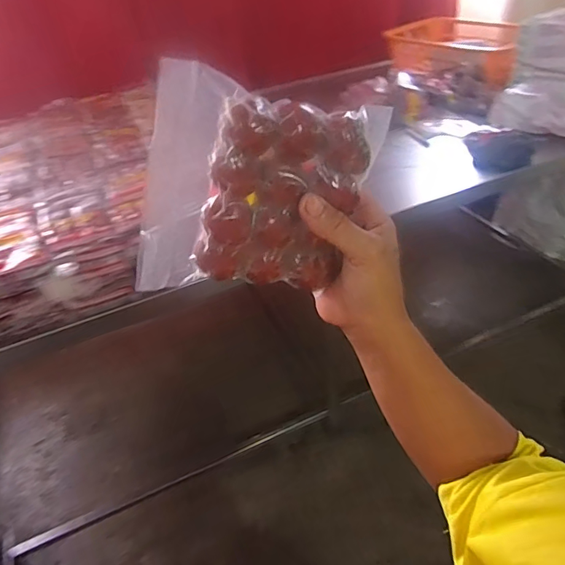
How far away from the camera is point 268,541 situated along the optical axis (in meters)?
1.379

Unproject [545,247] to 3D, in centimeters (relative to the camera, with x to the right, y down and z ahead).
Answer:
(120.2, -15.9, 215.5)

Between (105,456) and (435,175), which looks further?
(105,456)

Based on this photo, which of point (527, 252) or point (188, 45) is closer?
point (188, 45)

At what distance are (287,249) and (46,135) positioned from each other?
1214mm

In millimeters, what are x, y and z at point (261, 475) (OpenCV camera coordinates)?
(-65, 611, 1497)

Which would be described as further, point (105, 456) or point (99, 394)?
point (99, 394)

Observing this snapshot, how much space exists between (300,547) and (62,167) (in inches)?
47.93

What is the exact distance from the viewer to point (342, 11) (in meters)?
2.177

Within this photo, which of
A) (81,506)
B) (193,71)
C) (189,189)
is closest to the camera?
(193,71)

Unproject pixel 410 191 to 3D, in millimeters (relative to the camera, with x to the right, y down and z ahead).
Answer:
(425, -302, 1564)

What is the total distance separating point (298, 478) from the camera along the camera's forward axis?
1.489 metres

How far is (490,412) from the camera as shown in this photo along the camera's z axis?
15.25 inches

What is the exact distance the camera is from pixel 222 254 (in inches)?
12.64

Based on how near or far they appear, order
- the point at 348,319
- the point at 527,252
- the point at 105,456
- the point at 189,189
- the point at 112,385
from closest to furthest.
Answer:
the point at 189,189 → the point at 348,319 → the point at 105,456 → the point at 112,385 → the point at 527,252

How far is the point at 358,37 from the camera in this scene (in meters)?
2.252

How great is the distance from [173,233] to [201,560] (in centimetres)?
130.4

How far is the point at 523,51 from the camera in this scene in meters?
1.575

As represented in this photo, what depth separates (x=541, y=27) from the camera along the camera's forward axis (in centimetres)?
147.3

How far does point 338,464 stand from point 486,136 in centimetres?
108.7

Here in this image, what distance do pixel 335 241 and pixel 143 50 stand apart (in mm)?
1743

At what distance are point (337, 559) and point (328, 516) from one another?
0.114 metres

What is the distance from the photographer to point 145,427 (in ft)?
5.761
